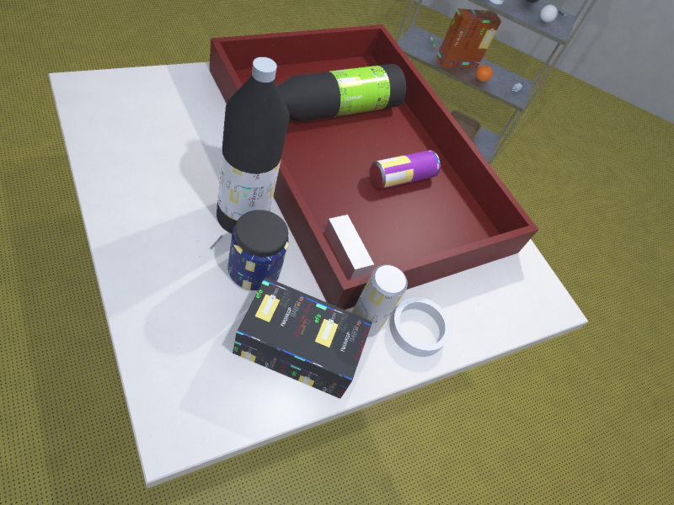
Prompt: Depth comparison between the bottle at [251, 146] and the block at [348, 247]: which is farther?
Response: block

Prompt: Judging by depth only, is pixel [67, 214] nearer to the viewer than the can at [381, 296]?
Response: No

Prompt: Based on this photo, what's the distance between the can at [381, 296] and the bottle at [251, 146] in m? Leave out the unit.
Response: 0.273

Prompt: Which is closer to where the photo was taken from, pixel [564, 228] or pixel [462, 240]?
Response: pixel [462, 240]

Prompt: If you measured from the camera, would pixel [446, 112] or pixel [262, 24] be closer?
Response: pixel [446, 112]

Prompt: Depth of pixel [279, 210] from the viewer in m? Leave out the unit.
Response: 0.970

